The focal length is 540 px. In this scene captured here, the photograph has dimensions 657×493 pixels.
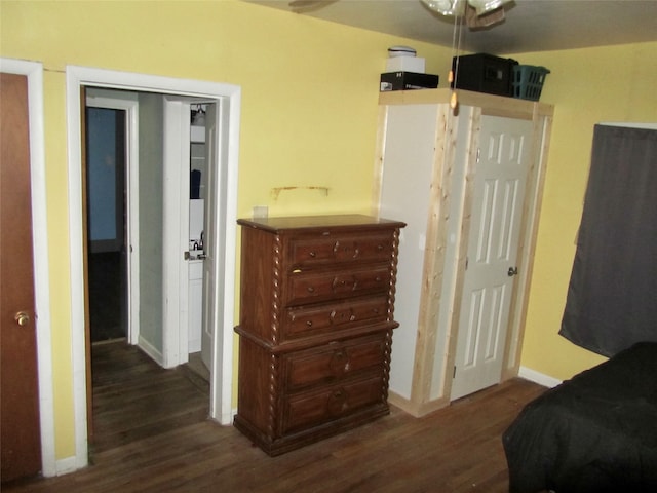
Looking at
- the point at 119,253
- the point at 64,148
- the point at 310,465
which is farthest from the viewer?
the point at 119,253

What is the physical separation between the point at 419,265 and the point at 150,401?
2033 millimetres

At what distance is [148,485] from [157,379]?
1298 millimetres

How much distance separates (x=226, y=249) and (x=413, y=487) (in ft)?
5.54

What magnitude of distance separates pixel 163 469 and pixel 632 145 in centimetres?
345

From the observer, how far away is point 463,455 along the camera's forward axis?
3225 millimetres

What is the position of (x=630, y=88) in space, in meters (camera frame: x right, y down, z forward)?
(1.97, -1.03, 3.52)

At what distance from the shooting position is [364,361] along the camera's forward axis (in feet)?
11.2

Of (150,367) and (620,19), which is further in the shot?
(150,367)

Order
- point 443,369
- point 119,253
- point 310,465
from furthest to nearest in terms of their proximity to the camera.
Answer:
point 119,253 > point 443,369 > point 310,465

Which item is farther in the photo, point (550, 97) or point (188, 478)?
point (550, 97)

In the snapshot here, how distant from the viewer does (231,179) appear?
312cm

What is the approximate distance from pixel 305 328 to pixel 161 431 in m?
1.13

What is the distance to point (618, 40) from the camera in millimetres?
3414

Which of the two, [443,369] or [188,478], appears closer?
[188,478]

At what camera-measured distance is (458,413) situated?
12.2 ft

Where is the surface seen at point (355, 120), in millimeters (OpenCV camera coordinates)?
(180, -833, 3582)

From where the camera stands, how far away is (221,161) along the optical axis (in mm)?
3154

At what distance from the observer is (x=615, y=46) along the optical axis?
11.7 feet

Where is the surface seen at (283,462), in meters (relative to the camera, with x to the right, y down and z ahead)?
(-0.25, 1.21, 3.04)

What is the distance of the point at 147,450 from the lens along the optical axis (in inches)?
122

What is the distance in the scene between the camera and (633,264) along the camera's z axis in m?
3.53

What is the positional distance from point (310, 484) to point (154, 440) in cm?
101
